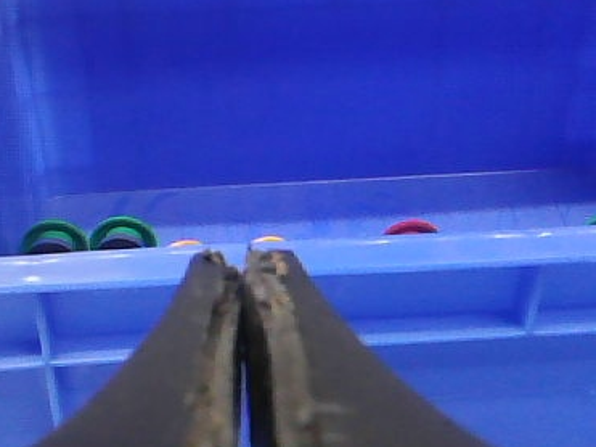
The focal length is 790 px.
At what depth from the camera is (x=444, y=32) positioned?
19.93 inches

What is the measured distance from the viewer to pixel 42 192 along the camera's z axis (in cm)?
51.1

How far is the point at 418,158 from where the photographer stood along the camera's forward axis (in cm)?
55.2

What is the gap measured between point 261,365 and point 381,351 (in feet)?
0.454

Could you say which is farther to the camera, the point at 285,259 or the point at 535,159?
the point at 535,159

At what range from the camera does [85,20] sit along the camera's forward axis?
46.8cm

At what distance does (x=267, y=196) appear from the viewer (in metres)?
0.535

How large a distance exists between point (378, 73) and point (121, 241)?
20.1cm

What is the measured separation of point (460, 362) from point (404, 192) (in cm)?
31.1

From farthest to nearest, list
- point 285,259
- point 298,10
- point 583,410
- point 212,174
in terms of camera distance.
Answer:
point 212,174 → point 298,10 → point 583,410 → point 285,259

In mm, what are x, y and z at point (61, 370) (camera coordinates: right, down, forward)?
(-65, 40, 221)

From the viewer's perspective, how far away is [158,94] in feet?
1.642

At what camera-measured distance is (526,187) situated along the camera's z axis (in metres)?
0.553

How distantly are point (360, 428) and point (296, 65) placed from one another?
448 mm

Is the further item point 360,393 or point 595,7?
point 595,7

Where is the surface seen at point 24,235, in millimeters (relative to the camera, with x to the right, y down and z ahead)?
(-152, 7, 437)

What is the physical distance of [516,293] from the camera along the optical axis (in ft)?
0.744

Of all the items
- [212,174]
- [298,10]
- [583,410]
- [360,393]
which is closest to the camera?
[360,393]

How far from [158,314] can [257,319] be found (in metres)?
0.118

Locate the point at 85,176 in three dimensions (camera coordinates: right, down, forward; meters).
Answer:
(-0.142, -0.031, 0.524)

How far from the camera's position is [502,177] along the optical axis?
562 millimetres

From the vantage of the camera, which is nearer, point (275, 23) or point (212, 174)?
point (275, 23)
